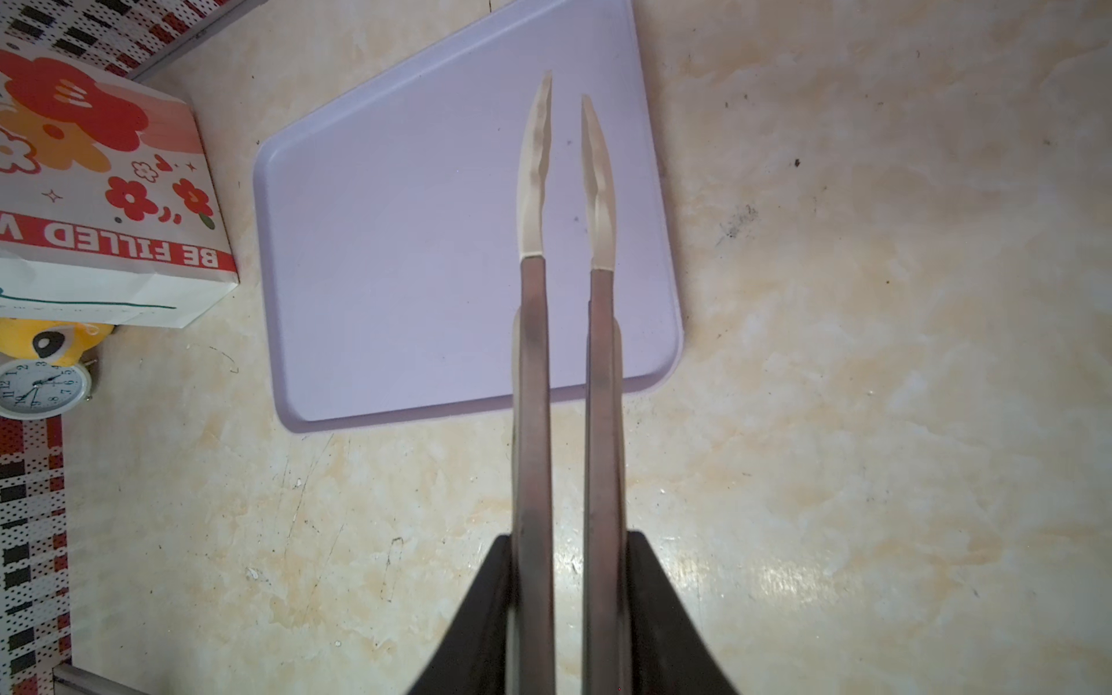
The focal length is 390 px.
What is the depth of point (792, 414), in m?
0.225
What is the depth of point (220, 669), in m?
0.422
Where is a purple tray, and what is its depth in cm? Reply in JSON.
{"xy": [388, 179], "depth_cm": 32.9}
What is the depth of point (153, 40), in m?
0.489
